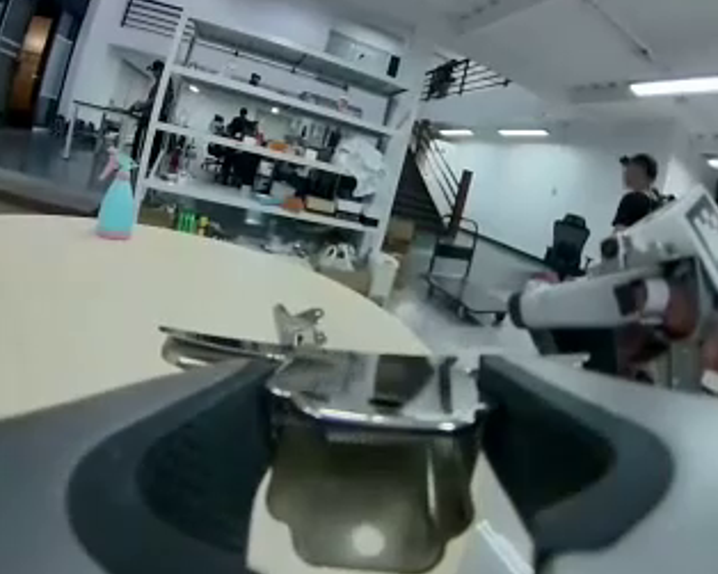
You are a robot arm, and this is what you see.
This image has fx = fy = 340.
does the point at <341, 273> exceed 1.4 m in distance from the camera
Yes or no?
yes
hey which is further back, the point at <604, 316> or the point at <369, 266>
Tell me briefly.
Looks like the point at <369, 266>.
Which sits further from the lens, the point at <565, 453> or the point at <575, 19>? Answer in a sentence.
The farther one is the point at <575, 19>.
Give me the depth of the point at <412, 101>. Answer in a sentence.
The point at <412, 101> sits about 2.81 m away.
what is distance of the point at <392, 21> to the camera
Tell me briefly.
Around 2.82 m.
